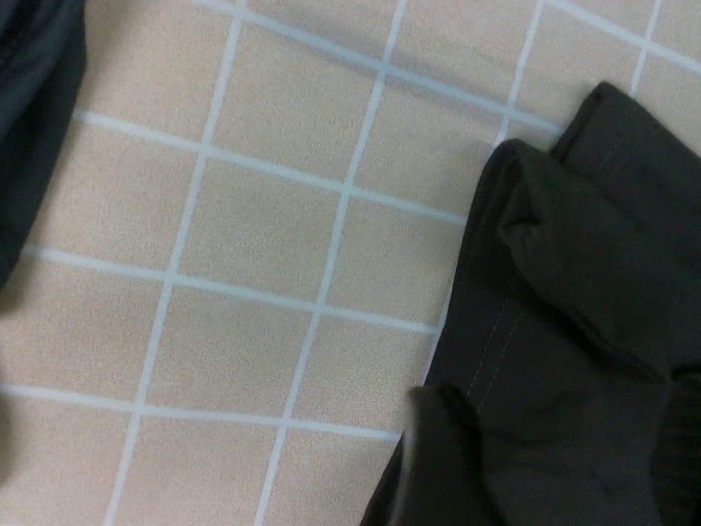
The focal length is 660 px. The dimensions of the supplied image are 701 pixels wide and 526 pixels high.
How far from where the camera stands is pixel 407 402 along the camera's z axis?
23.1cm

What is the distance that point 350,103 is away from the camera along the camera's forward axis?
0.211 metres

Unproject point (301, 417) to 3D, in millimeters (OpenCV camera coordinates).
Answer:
(-16, 51, 217)

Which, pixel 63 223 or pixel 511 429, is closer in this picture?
pixel 63 223

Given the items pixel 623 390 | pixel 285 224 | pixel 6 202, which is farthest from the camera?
pixel 623 390

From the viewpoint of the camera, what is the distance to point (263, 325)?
20.8cm

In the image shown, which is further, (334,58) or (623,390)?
(623,390)

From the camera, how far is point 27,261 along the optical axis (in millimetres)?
180

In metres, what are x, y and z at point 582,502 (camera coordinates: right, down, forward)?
(0.087, 0.091, 0.255)

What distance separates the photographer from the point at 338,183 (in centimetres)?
21.2

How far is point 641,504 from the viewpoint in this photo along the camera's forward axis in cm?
26.9

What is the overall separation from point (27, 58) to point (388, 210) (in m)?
0.115

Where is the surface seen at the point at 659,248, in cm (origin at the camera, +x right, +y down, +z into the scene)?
(11.4, -0.5, 25.3)

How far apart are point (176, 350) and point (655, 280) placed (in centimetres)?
17.5

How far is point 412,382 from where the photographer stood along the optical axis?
0.231 m

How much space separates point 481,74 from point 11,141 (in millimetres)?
148

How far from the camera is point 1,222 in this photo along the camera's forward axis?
166mm

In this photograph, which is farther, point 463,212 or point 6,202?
point 463,212

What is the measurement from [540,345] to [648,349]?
47mm

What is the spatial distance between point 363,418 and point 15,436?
108 millimetres

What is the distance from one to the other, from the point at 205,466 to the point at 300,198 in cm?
9.0

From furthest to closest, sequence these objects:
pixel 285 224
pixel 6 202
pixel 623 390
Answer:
pixel 623 390, pixel 285 224, pixel 6 202

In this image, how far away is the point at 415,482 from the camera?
90mm
